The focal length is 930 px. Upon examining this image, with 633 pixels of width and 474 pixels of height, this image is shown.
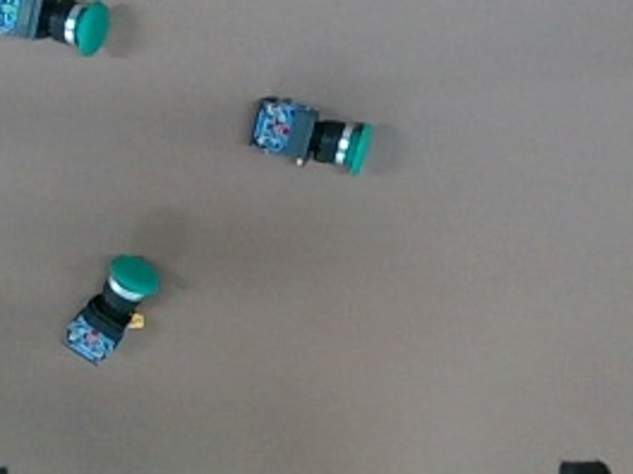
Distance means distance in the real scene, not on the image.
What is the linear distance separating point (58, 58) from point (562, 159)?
36.3 cm

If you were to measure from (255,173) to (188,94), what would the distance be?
7.4cm

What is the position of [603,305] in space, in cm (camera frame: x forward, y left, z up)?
(67.5, -20.9, -4.9)

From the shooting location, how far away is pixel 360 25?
62.9cm

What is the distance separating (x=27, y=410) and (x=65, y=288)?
4.20 inches

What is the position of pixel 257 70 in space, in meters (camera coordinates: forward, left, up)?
(0.645, 0.041, 0.118)

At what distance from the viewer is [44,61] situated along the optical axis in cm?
65.5

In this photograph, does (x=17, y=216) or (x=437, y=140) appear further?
(x=17, y=216)

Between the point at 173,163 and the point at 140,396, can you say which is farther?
the point at 140,396

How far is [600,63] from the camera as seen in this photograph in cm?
62.4

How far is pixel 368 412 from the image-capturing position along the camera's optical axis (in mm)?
716

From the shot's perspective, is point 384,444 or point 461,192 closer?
point 461,192

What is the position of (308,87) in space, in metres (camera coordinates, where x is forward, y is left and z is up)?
(0.646, 0.006, 0.106)

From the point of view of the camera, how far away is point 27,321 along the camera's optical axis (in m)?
0.716

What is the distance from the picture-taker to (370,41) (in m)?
0.632

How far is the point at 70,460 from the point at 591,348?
1.337ft

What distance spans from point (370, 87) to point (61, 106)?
0.727 feet

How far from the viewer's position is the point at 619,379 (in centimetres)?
69.1

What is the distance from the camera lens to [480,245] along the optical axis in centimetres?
66.9

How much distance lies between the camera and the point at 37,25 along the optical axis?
620 mm

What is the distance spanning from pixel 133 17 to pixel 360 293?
0.840ft
